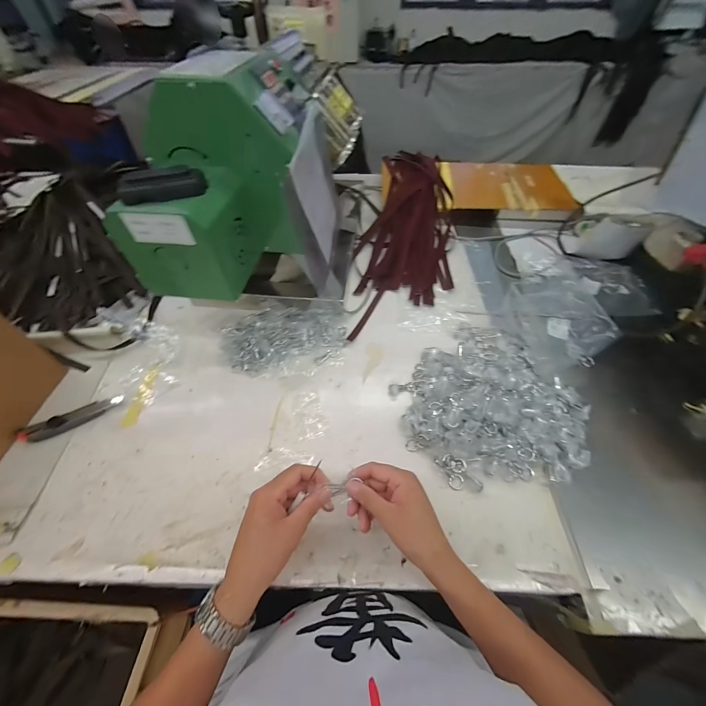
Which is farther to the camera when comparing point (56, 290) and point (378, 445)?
point (56, 290)

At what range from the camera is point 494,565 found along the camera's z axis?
404 mm

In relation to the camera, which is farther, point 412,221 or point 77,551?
point 412,221

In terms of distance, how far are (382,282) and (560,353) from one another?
1.388ft

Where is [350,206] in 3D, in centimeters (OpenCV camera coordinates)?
(-0.8, -42.0, 84.9)

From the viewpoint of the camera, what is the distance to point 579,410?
523 millimetres

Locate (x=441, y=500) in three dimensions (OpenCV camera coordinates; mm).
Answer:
(136, 225, 453)

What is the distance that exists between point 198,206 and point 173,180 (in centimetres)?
4.4

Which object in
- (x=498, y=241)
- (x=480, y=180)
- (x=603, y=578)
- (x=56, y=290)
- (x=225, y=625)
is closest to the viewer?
(x=225, y=625)

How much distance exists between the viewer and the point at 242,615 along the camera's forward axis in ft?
1.00

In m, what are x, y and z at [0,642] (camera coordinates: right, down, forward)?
(-0.994, 0.817, 0.836)

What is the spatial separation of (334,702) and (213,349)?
55.7 centimetres

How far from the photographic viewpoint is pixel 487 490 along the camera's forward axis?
455 millimetres

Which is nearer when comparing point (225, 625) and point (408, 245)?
point (225, 625)

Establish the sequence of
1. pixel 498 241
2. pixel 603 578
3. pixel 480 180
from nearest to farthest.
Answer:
1. pixel 603 578
2. pixel 498 241
3. pixel 480 180

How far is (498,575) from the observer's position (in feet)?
1.31

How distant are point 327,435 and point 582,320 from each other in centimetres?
59.6

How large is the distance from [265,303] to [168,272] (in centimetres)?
25.1

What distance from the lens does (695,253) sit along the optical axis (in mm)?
545

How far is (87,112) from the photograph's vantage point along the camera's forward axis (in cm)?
122.5

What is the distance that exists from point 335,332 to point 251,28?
4.225 feet

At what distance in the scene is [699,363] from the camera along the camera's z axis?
0.58m

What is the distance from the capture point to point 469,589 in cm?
32.8
